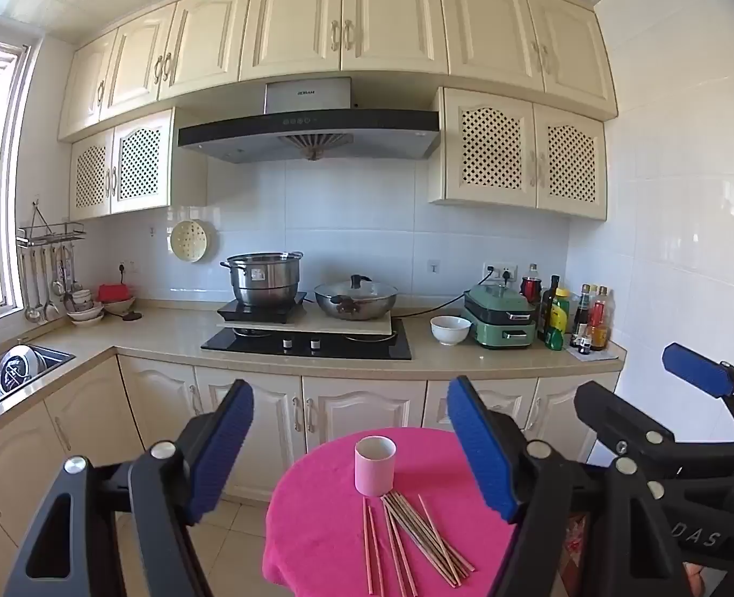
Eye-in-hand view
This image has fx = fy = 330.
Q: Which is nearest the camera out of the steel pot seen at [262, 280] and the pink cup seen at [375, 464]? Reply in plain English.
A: Between the steel pot seen at [262, 280] and the pink cup seen at [375, 464], the one more in the foreground is the pink cup.
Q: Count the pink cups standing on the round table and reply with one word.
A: One
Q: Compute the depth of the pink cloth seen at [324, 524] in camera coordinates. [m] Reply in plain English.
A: The pink cloth seen at [324, 524] sits 0.52 metres from the camera.
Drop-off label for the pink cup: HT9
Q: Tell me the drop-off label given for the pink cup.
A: The drop-off label for the pink cup is HT9.
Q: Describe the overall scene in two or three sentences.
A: This is a bright kitchen with cream cabinets, a tiled wall and a counter holding cookware, a green appliance and a group of bottles. In front of the counter, a round table with a bright pink cover holds a cup and a number of thin wooden sticks. Black gripper jaws with blue pads reach in from the lower part of the view.
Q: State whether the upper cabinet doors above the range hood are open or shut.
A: They are shut.
